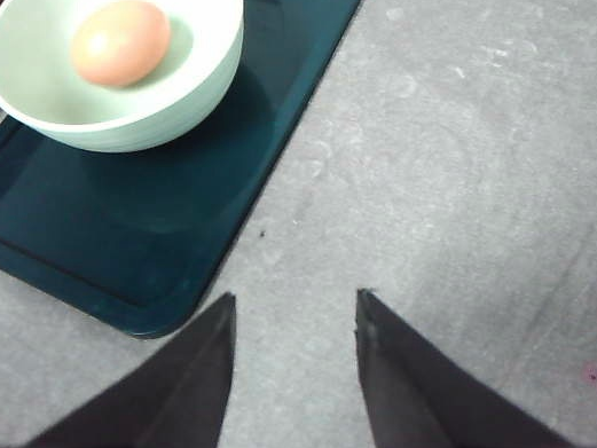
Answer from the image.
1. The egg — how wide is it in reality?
5.7 cm
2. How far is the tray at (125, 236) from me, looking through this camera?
26.9 cm
